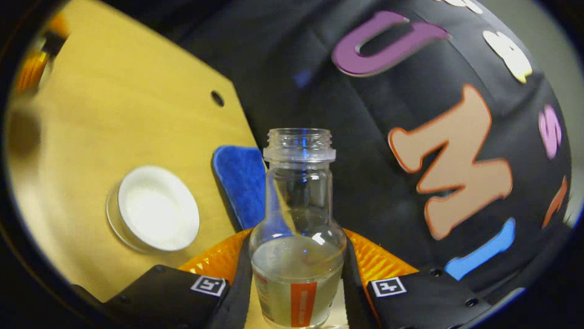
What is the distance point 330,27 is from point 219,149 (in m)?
0.516

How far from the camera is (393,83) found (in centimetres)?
42.4

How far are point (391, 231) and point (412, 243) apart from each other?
0.080 m

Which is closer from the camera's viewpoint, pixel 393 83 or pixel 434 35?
pixel 434 35

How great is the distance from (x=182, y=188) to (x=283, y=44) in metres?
0.560

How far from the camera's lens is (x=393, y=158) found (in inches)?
17.09

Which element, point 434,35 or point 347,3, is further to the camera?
point 347,3

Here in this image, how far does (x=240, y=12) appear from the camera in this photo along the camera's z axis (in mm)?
486

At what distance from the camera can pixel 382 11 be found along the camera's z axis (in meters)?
0.393

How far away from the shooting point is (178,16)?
0.446 m

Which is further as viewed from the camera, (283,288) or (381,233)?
(381,233)

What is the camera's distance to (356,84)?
46.6 cm

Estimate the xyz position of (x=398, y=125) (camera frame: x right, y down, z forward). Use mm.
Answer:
(262, -104, 424)

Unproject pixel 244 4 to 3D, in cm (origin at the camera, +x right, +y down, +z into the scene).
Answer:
(-18.8, -64.4, 46.7)

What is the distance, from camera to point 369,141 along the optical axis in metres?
0.459

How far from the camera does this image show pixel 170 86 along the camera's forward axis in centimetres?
35.8

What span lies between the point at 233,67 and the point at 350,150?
0.512 metres
